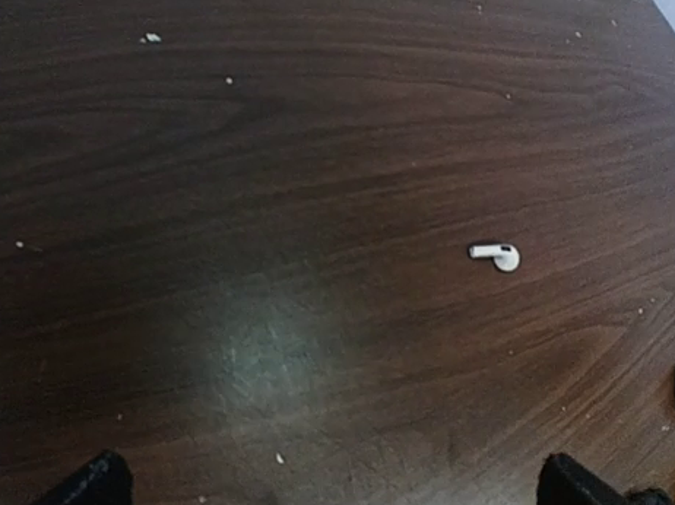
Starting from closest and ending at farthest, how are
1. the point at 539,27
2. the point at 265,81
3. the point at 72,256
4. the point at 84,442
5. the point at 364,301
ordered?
the point at 84,442, the point at 72,256, the point at 364,301, the point at 265,81, the point at 539,27

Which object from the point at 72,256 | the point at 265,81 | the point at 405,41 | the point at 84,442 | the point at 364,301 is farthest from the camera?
the point at 405,41

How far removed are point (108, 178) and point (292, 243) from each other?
9.8cm

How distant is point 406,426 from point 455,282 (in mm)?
85

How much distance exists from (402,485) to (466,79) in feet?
0.893

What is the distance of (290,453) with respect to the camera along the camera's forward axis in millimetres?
207

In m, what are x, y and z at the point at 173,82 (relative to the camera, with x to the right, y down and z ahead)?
(-0.091, -0.094, 0.252)

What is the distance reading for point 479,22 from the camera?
0.371 meters

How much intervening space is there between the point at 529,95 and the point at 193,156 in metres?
0.265

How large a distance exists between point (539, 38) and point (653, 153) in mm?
158

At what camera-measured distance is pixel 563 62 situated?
1.306 ft

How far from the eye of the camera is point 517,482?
0.239 m

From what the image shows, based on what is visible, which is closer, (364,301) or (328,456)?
(328,456)

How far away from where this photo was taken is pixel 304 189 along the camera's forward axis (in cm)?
25.6

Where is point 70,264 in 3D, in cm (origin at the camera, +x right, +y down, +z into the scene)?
(-12.1, 0.6, 20.2)

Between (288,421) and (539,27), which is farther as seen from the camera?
(539,27)

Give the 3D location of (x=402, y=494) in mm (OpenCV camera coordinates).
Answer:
(32, 117, 217)

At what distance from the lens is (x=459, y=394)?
0.246m

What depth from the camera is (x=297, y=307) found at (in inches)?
9.17

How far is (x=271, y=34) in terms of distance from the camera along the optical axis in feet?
0.945

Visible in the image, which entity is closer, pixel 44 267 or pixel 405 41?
pixel 44 267

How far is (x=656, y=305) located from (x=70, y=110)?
42.0cm

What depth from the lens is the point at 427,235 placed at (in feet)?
0.897
